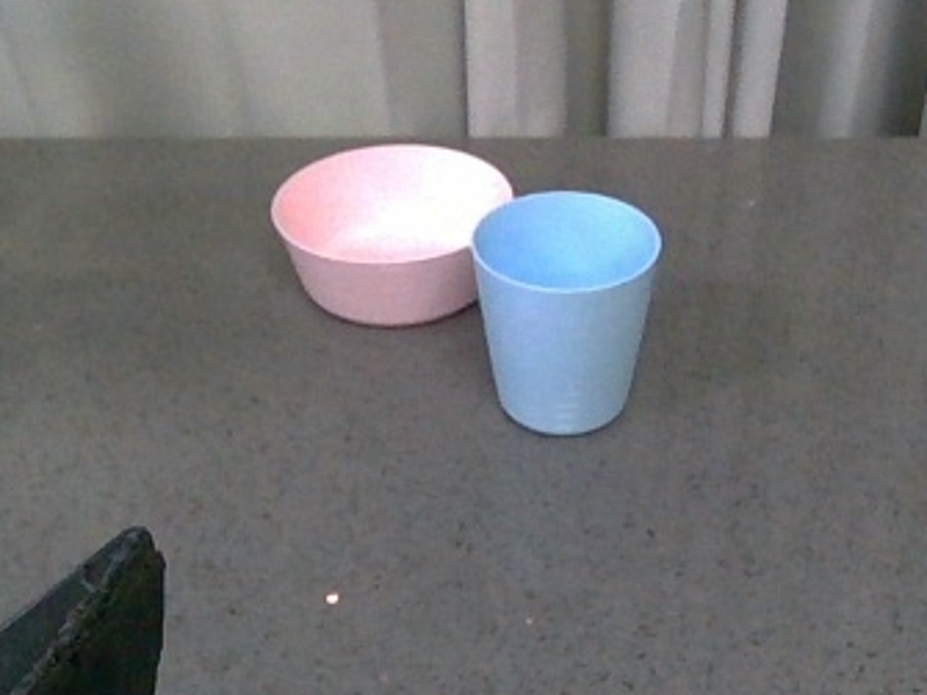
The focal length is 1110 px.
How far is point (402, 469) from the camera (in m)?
0.453
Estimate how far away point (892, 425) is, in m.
0.477
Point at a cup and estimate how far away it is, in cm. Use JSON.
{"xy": [563, 258], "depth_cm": 48.5}
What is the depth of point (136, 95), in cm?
73.2
